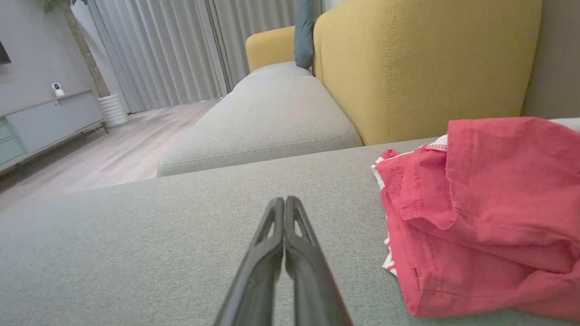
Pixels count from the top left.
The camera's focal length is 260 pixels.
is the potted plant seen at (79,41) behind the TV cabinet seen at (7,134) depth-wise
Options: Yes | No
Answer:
Yes
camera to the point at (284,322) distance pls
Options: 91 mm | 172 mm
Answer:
172 mm
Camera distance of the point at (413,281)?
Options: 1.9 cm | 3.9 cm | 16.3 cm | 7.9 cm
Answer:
16.3 cm
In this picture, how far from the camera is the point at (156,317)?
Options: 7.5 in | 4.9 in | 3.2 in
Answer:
7.5 in
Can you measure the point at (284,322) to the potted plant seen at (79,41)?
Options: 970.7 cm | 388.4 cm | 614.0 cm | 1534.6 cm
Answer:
388.4 cm
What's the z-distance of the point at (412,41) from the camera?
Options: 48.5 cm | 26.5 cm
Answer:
48.5 cm
